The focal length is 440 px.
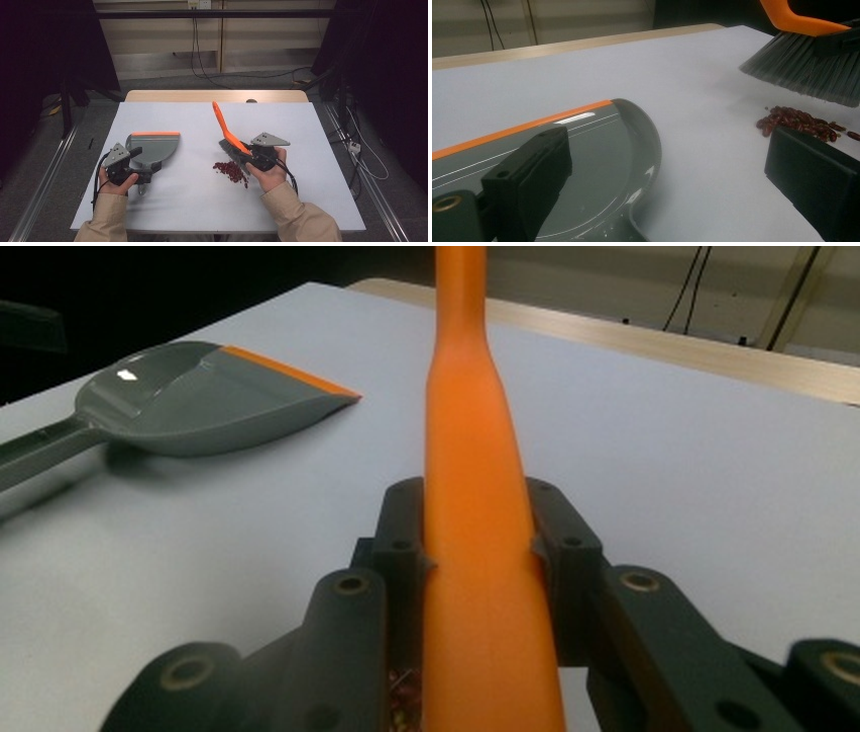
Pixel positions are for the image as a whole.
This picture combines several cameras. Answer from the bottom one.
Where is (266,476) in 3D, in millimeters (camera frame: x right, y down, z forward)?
(-100, -7, 272)

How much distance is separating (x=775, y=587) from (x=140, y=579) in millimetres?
294

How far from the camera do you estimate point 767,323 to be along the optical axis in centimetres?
113.6

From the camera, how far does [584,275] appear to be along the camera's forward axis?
4.280ft

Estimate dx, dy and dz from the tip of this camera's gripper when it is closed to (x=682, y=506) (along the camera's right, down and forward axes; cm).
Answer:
(12.0, 0.3, 11.0)

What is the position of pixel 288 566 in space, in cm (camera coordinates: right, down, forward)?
(-6.9, 3.9, 21.7)

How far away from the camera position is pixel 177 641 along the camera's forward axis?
7.54 inches

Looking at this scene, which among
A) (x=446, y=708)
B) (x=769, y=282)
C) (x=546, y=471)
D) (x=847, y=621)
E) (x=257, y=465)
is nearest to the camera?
(x=446, y=708)

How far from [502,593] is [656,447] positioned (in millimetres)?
224

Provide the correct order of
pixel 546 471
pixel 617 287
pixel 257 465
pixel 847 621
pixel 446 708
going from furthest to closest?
pixel 617 287, pixel 257 465, pixel 546 471, pixel 847 621, pixel 446 708

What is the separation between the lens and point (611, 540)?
0.211 m

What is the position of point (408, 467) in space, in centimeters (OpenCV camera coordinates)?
(-1.2, -1.2, 26.6)

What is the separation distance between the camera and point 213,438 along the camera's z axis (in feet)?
0.913

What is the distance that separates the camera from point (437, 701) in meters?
0.067

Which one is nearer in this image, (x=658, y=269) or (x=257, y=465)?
(x=257, y=465)

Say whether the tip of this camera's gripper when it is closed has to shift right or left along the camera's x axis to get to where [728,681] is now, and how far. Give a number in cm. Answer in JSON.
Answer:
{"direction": "right", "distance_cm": 2.4}

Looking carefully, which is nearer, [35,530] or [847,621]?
[847,621]

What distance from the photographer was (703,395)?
11.53 inches

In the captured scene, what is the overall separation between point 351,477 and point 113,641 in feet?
0.456

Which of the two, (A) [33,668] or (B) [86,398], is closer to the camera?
(A) [33,668]

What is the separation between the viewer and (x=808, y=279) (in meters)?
1.049

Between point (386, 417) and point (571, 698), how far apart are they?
21.2 cm

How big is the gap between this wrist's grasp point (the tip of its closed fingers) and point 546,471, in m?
0.151

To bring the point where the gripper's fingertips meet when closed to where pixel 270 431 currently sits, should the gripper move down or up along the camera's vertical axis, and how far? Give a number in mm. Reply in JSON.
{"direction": "up", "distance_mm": 44}

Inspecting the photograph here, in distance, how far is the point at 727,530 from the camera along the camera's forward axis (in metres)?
0.210

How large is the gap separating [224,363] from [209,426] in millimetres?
139

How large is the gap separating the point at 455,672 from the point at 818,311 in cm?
145.5
